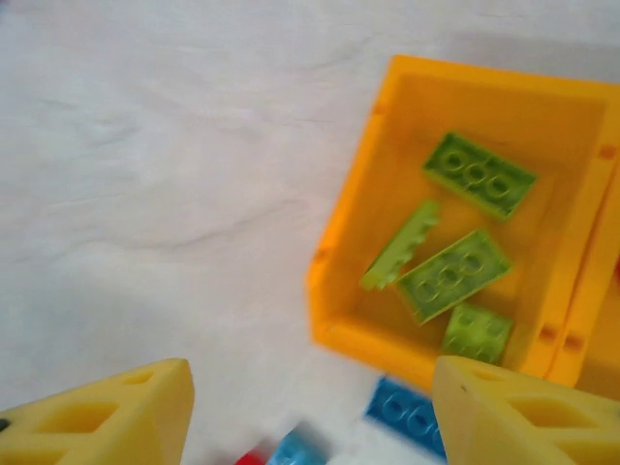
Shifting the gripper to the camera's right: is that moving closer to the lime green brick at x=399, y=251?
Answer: yes
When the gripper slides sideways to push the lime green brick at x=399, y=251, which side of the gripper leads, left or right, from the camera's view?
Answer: right
